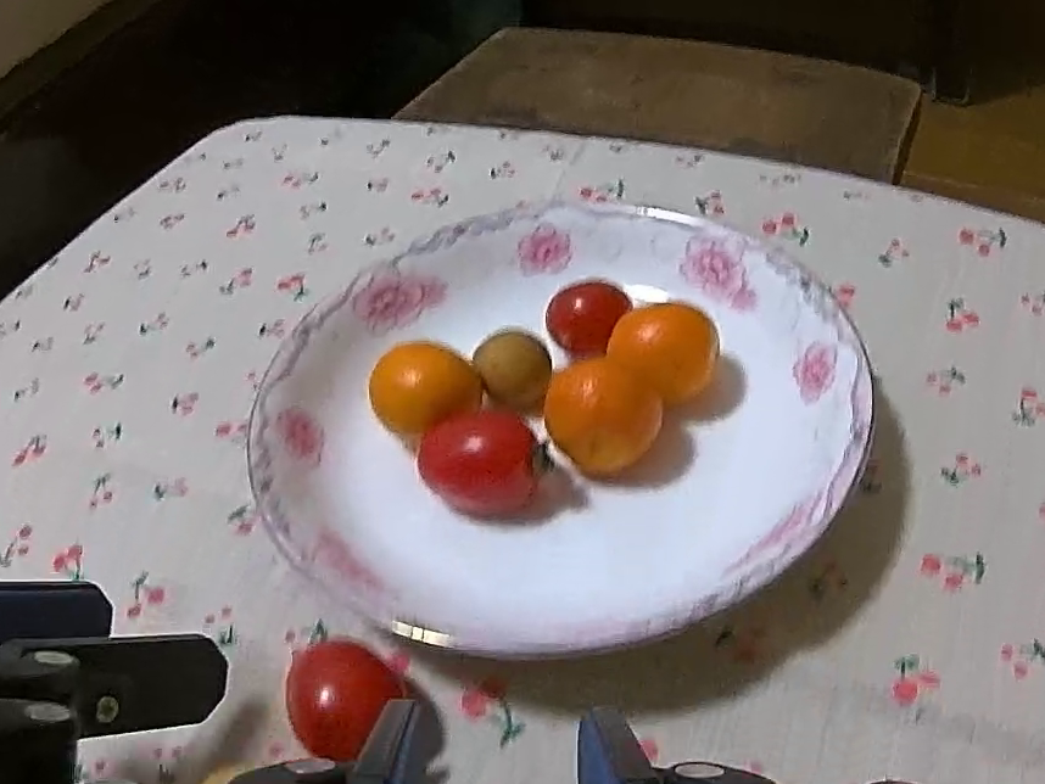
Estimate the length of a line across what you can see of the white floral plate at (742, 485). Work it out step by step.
Physical span ≈ 18.2 cm
Edges: (249, 455), (871, 405)
Span in the image = √((871 - 249)² + (455 - 405)²) = 624 px
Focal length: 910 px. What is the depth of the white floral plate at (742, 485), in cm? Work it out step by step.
Depth = focal length × physical span / span in the image = 910 × 18.2 / 624 = 26.5 cm
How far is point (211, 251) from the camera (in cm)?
40.9
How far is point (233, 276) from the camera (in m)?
0.39
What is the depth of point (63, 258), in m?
0.43
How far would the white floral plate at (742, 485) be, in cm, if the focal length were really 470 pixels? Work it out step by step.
Depth = focal length × physical span / span in the image = 470 × 18.2 / 624 = 13.7 cm
